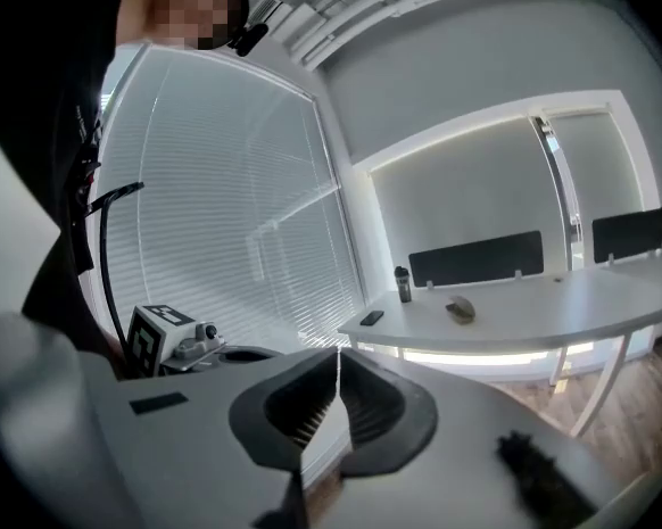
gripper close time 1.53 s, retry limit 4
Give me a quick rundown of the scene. It's a bright room with pale walls, seen through a wide-angle lens with a dark gripper in the foreground. A white table with a few small items stands on the right, and there's a large window with closed blinds on the left. A person in dark clothes is partly visible at the left edge.
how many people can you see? One, partly in view
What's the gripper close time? The gripper close time is 1.53 s.
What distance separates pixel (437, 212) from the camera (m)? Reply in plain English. Relative to the camera, pixel (437, 212) sits at a depth of 1.018 meters.
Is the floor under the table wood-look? Yes, it has a wood-look finish.
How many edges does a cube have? A cube has 12 edges.
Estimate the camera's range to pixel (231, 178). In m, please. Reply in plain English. From where the picture was taken, pixel (231, 178) is about 0.591 meters away.
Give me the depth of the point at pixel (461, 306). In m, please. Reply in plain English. The camera depth at the point at pixel (461, 306) is 0.534 meters.
